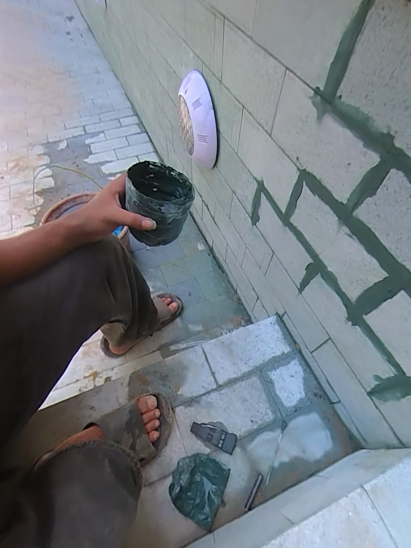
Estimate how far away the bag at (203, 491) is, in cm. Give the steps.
Edge pixels: (210, 456), (185, 517)
True size parallel to the image plane ≈ 11.4 cm
Size in the image = √((210 - 185)² + (517 - 456)²) = 66 px
Focal length ≈ 270 px
Depth = focal length · true size / size in the image = 270 · 11.4 / 66 = 46.6 cm
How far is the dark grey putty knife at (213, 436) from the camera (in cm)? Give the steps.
Edge pixels: (191, 425), (235, 446)
True size parallel to the image plane ≈ 9.5 cm
Size in the image = √((235 - 191)² + (446 - 425)²) = 49 px
Depth = focal length · true size / size in the image = 270 · 9.5 / 49 = 52.3 cm
